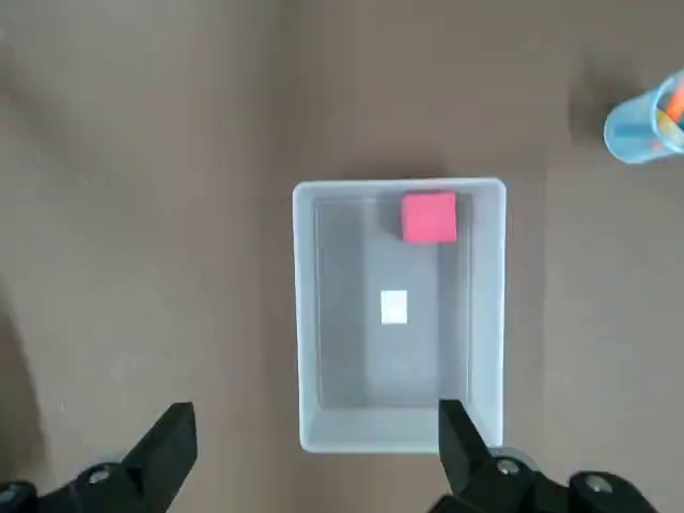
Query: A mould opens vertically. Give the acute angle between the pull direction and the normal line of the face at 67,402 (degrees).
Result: 0°
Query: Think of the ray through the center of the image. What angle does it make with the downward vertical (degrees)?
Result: 5°
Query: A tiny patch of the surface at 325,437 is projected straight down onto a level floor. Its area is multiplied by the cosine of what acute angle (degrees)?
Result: 87°
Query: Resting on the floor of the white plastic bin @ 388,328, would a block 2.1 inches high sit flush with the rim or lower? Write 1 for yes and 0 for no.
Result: 1
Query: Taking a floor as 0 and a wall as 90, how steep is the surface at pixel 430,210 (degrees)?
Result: 3°
